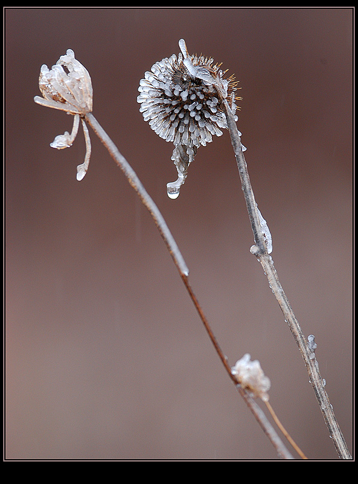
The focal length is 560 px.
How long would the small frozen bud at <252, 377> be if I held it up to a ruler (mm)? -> Judging from the image, the small frozen bud at <252, 377> is about 11 mm long.
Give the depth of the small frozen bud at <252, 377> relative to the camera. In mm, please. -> From the viewpoint of this photo, the small frozen bud at <252, 377> is 126 mm away.
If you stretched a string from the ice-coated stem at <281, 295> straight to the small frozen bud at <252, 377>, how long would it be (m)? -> The 3D distance between the ice-coated stem at <281, 295> and the small frozen bud at <252, 377> comes to 0.039 m.
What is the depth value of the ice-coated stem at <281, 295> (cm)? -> The estimated depth of the ice-coated stem at <281, 295> from the camera is 15.9 cm.
